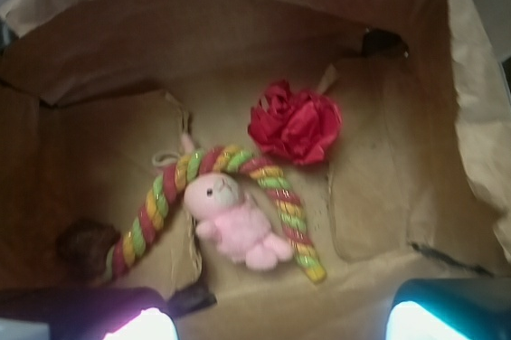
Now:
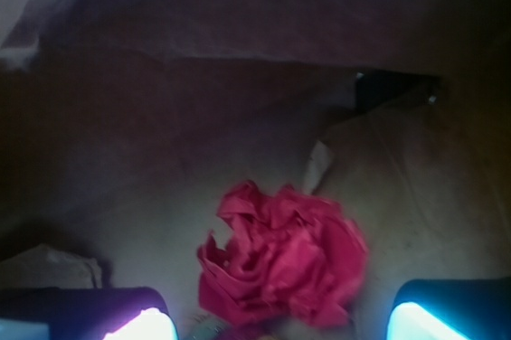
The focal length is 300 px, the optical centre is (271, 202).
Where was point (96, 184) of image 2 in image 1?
[193, 64]
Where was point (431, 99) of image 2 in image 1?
[406, 53]
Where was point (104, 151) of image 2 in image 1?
[205, 44]
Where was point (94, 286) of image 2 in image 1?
[182, 123]
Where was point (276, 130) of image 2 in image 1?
[308, 55]
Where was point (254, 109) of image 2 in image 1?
[297, 39]
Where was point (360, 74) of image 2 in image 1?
[367, 30]
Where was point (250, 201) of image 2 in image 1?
[284, 90]
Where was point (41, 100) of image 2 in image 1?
[185, 4]
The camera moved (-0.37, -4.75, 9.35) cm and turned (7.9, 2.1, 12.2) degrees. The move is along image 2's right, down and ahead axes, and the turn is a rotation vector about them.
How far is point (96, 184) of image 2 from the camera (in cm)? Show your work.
Match in image 1: (193, 64)
Lens distortion: small
With the camera's turn undone = (193, 64) rotated by (-7.9, -2.1, -12.2) degrees = (163, 129)
Shift in x = 163 - 96 = 67 px
Pixels from centre = 163 - 271 = -108 px
Depth = (focal length · move right - pixels from centre · move ahead) / shift = (300 · (-0.37) - (-108) · 9.35) / 67 = (-111 - (-1009.8)) / 67 = 898.8 / 67 = 13.4 cm
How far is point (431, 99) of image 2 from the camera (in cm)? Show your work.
Match in image 1: (406, 53)
Lens distortion: too large to triangulate
Depth by eye ≈ 12.5 cm
